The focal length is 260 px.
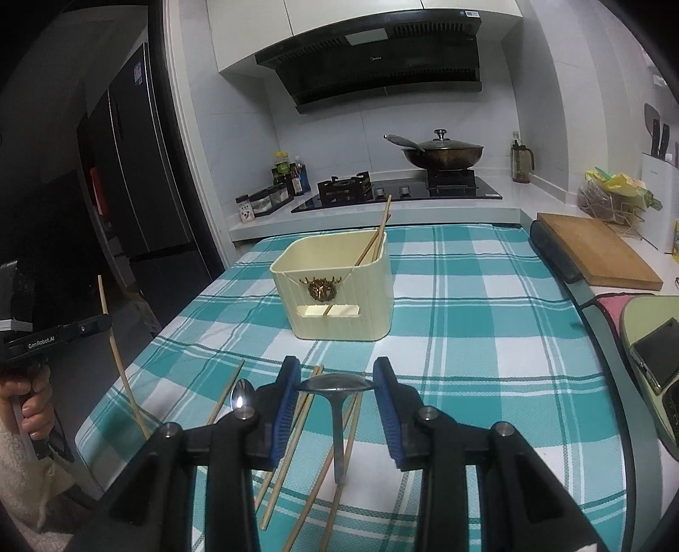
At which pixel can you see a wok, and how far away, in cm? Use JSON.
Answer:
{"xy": [441, 154], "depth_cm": 73.9}

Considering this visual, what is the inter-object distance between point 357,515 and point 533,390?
24.3cm

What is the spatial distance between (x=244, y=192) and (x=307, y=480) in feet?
3.615

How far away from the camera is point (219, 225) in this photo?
0.915 m

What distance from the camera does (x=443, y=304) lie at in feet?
1.355

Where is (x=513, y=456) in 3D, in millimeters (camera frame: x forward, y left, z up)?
(47, -48, -44)

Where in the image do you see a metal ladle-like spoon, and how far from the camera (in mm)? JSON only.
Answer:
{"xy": [337, 389], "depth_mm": 107}

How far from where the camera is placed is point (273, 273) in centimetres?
35.9

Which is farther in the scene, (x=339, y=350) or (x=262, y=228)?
(x=262, y=228)

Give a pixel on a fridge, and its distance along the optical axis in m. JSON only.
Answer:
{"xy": [127, 178], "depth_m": 0.922}

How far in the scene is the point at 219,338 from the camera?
0.464 m

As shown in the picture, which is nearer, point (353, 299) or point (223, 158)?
point (353, 299)

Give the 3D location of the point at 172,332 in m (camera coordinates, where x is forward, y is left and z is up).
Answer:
(0.518, 0.378, -0.090)

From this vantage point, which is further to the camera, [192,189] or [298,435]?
[192,189]

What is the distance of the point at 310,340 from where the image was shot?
1.358 ft

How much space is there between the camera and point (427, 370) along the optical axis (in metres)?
0.313

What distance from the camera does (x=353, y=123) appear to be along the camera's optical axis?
43.30 inches

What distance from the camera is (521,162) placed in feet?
2.677

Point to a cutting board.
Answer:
(594,250)

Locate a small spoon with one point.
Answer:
[242, 397]

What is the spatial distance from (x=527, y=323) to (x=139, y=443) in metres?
0.626

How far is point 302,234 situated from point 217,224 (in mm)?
358
